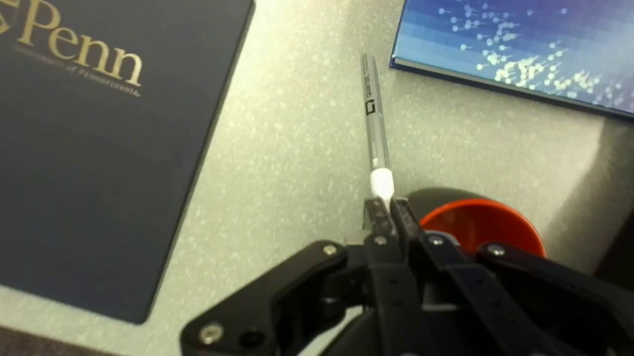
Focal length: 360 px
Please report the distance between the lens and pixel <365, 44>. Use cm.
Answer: Roughly 27.9 centimetres.
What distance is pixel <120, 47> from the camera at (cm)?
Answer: The depth is 27.4 centimetres.
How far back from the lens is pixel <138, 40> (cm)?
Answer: Somewhere near 27.4 centimetres.
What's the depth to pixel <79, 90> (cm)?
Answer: It's about 27.9 centimetres away.
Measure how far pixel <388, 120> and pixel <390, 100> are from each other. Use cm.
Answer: ~1.6 centimetres
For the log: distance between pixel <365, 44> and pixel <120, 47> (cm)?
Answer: Close to 18.6 centimetres.
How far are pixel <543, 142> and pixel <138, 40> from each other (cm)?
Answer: That's roughly 32.3 centimetres.
